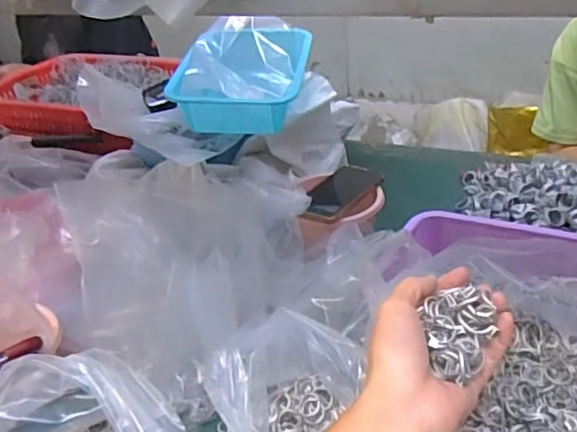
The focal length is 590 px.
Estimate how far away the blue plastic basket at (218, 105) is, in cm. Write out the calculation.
Endpoints: (167, 82), (302, 81)
Real size ≈ 21.8 cm
Apparent size = √((302 - 167)² + (82 - 81)²) = 135 px
Distance from the camera = focal length · real size / apparent size = 590 · 21.8 / 135 = 95.3 cm
